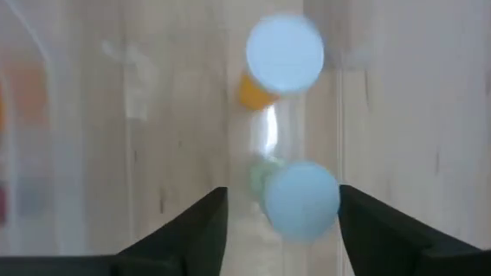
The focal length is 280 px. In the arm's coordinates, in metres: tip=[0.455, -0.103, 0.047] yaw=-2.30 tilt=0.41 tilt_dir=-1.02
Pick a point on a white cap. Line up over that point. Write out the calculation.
White cap: pixel (285, 48)
Going straight down, the gripper lands at: (274, 197)
Error right in the image ≈ -0.001 m
Error up in the image ≈ 0.050 m
Image right, in the arm's axes = (cos(yaw), sin(yaw)) = (cos(-2.30), sin(-2.30)) = (-0.666, -0.746)
Image up, in the arm's axes = (-sin(yaw), cos(yaw)) = (0.746, -0.666)
Move = error right × image right + error up × image up = -0.001 × (-0.666, -0.746) + 0.050 × (0.746, -0.666) = (0.038, -0.033) m
Target = tip + move = (0.455, -0.103) + (0.038, -0.033) = (0.493, -0.136) m
Distance to move = √(0.038² + (-0.033)²) = 0.050 m
Lined up before the move (within 0.02 m)? 0.050 ≥ 0.02, so no
